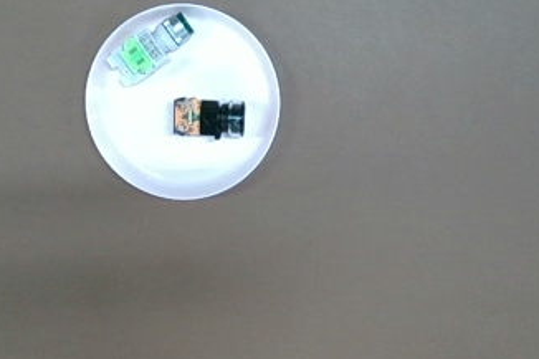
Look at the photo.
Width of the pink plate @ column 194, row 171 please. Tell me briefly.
18.6 cm
